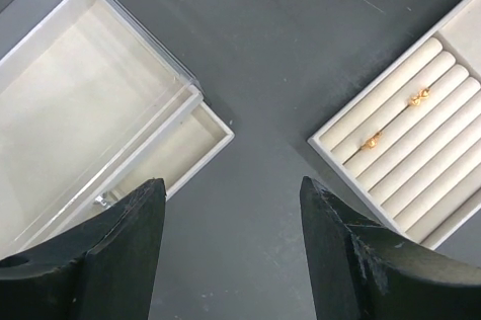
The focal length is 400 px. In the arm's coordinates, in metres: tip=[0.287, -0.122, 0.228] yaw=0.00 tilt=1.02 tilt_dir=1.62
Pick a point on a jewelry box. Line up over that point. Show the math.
Jewelry box: pixel (435, 137)
Spot straight below the gripper: (251, 194)
Offset right in the picture ~ 0.159 m
Offset up in the picture ~ 0.047 m
Picture right, in the arm's axes = (cos(yaw), sin(yaw)) = (cos(0.00), sin(0.00)) = (1.000, 0.000)
Picture up, in the arm's axes = (-sin(yaw), cos(yaw)) = (0.000, 1.000)
Move = offset right * picture right + offset up * picture up = 0.159 * (1.000, 0.000) + 0.047 * (0.000, 1.000) = (0.159, 0.047) m
Target = tip + move = (0.287, -0.122) + (0.159, 0.047) = (0.446, -0.075) m
Distance to move = sqrt(0.159**2 + 0.047**2) = 0.166 m
Already lined up (within 0.02 m)? 0.166 >= 0.02, so no
